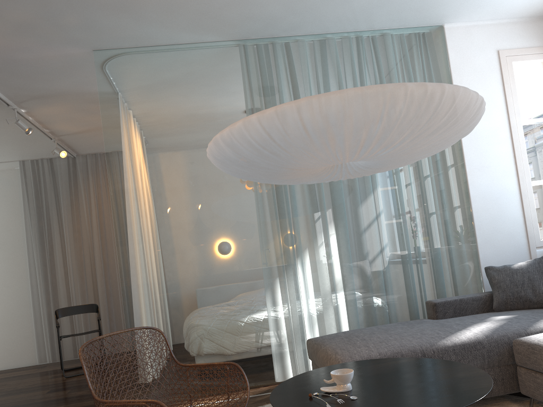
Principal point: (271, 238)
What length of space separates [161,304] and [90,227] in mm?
3324

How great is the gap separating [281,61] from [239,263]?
1659 mm

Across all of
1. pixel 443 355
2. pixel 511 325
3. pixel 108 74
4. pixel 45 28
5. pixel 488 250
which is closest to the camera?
pixel 443 355

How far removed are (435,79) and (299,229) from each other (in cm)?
171

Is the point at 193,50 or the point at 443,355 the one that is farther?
the point at 193,50

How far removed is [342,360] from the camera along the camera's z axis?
2596 mm

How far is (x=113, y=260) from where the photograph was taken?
6.39m

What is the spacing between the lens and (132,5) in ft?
10.1

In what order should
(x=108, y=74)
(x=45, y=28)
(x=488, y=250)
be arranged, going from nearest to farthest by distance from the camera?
(x=45, y=28)
(x=108, y=74)
(x=488, y=250)

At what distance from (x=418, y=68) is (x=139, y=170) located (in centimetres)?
242

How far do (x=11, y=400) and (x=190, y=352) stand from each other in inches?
87.7

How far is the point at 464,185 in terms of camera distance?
3889 millimetres

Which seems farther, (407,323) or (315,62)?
(315,62)

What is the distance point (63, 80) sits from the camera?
4053 mm

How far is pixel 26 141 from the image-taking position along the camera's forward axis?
18.3 ft

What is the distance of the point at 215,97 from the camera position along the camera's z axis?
369 centimetres

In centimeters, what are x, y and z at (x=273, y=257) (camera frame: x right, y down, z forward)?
(1, 15, 366)

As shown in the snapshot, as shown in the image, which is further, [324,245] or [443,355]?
[324,245]

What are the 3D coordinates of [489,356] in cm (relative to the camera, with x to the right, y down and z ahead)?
(121, 66, 261)

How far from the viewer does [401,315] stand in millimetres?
3755

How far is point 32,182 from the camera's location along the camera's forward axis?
6358 millimetres

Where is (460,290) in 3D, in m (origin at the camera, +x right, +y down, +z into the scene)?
(1.54, 0.42, 3.83)

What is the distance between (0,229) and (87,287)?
1.53 meters
